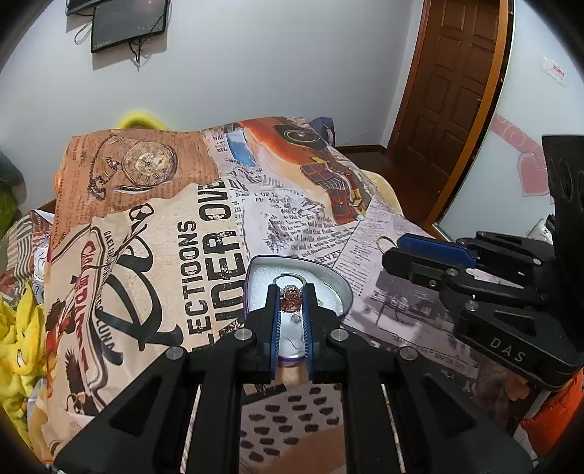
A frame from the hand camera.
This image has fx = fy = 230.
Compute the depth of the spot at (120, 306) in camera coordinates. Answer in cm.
Close to 16.0 cm.

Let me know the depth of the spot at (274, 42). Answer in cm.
About 94.3 cm from the camera.

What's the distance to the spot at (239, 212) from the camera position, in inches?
Its depth is about 11.2 in.

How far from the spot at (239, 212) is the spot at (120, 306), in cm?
That's roughly 18.5 cm.

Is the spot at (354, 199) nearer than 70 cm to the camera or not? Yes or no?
Yes.

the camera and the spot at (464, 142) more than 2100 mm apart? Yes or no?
No.

